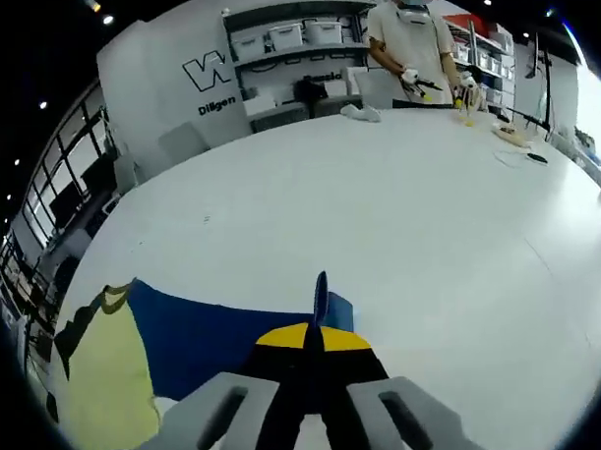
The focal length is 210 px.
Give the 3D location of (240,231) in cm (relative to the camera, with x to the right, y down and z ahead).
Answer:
(-6.1, 0.6, 20.6)

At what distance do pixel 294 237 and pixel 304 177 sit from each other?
110 mm

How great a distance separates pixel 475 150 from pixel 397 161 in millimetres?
295

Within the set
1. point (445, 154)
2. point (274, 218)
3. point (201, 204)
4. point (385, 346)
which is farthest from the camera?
point (445, 154)

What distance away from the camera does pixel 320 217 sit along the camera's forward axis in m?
0.210

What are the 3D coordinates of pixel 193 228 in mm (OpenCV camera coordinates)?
(-124, 3, 217)

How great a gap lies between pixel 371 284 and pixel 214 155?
14.37 inches

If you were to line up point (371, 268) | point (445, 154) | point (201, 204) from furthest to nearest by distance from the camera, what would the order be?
point (445, 154)
point (201, 204)
point (371, 268)

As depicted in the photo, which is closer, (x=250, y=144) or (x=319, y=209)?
(x=319, y=209)

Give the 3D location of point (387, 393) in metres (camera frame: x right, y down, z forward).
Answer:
(0.028, 0.055, 0.046)

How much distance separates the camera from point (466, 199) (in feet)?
0.708

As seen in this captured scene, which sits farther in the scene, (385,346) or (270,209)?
(270,209)

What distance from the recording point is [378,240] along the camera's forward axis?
0.596ft

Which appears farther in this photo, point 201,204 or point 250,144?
point 250,144

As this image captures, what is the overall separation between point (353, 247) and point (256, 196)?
134mm

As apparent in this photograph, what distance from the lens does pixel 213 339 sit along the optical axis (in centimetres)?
12.4

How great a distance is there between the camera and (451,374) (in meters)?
0.084

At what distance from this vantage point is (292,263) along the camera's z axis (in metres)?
0.172

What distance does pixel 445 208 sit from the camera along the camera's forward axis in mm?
206

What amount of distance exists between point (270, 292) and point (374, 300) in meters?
0.079

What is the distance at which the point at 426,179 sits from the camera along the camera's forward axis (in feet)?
0.835

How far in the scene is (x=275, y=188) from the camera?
0.258 metres

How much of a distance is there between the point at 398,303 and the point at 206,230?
0.659 feet
